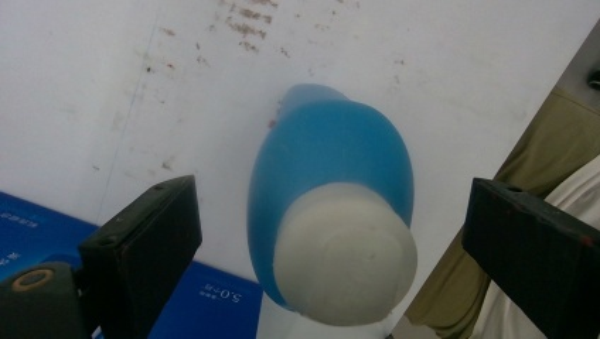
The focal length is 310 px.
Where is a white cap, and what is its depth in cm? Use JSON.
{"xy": [344, 260], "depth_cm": 6.0}
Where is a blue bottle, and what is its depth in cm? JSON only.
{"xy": [331, 243], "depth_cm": 6.0}
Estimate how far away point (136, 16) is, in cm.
22.0
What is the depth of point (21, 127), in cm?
24.0
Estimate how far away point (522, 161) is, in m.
0.37
